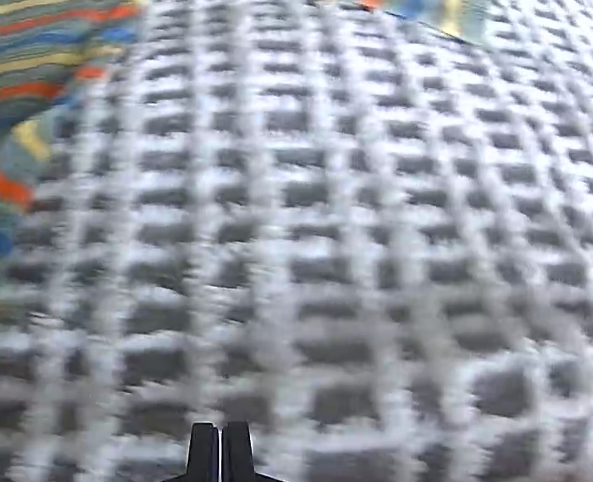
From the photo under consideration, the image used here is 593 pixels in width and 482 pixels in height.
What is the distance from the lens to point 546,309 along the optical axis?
21.4 centimetres

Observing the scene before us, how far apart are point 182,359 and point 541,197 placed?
0.21 m

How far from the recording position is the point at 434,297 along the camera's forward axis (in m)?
0.21

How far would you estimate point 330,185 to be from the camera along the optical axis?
9.48 inches

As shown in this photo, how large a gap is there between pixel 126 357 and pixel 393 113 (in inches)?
7.56

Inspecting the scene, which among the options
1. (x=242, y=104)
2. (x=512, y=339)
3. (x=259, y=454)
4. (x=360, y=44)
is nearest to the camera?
(x=259, y=454)

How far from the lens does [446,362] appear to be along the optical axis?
0.19m

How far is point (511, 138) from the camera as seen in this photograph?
28.6cm

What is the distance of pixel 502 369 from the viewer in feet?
0.63

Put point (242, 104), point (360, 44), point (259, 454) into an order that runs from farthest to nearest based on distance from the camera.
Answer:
point (360, 44) → point (242, 104) → point (259, 454)

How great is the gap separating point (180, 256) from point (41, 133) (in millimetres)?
104

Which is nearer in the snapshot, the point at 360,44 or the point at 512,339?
the point at 512,339

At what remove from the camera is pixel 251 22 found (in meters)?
0.31

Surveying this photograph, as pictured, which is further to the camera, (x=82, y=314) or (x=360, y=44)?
(x=360, y=44)

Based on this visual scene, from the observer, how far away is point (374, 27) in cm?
32.4

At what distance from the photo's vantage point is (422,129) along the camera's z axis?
0.28 meters

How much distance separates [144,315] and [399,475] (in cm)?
11.1

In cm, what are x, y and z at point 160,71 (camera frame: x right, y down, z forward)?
(-7.4, -9.8, 27.3)

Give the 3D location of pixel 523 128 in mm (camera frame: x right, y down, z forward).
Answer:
(143, -73, 295)

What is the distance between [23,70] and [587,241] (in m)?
0.33

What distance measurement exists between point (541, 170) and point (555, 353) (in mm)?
122

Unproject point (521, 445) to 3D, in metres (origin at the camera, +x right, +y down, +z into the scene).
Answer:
(0.091, 0.075, 0.175)

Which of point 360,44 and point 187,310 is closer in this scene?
point 187,310
